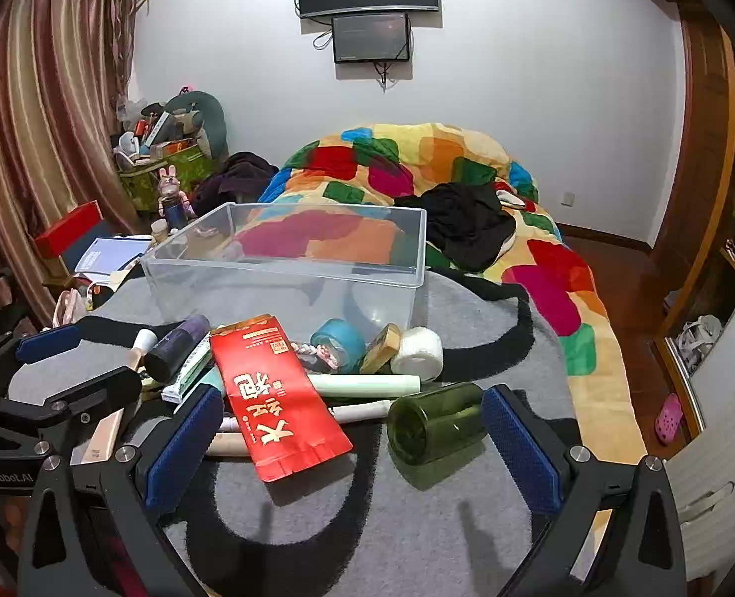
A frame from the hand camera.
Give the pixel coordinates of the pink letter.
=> not in frame
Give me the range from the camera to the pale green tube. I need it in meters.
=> 0.206 meters
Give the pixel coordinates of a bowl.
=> no bowl in view
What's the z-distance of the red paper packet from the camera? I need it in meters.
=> 0.181 meters
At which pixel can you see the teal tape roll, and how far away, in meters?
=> (340, 343), 0.216 meters
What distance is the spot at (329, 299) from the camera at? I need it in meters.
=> 0.233 meters
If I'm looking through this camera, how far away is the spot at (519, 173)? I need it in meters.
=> 0.870 meters
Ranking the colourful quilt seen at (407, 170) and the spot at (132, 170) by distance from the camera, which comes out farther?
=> the spot at (132, 170)
